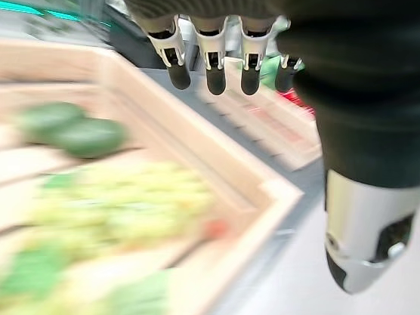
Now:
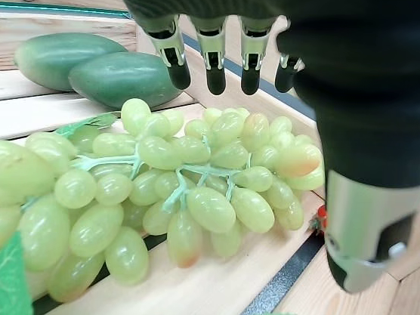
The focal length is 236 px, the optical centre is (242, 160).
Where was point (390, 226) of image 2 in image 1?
on the gripper
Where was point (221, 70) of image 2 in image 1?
on the gripper
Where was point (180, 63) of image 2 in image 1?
on the gripper
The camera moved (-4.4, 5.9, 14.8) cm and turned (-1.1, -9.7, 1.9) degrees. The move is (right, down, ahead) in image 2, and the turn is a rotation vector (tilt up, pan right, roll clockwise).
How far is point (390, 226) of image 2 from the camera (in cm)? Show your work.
Match in image 1: it moves with the camera, so can't triangulate
Depth by eye ~ 6.7 cm
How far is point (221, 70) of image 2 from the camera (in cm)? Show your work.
Match in image 1: it moves with the camera, so can't triangulate
Depth by eye ~ 16.5 cm
